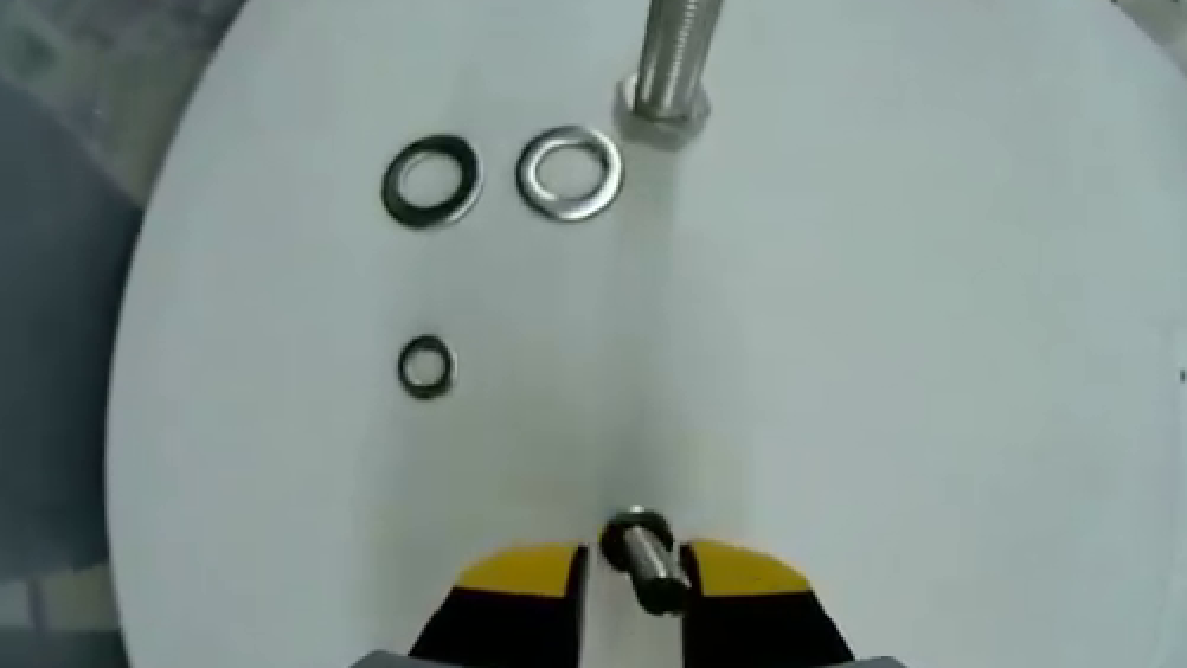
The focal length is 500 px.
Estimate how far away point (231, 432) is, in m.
0.13
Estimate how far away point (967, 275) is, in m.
0.16
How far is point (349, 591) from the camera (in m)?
0.12
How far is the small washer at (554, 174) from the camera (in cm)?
16.3
